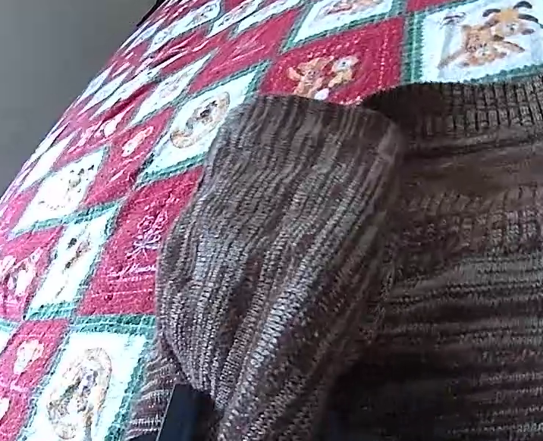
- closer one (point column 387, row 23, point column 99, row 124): Point column 387, row 23
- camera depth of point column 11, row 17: 58.3 in
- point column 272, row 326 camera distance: 4.2 in
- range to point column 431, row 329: 4.3 in
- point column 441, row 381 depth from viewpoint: 4.0 in
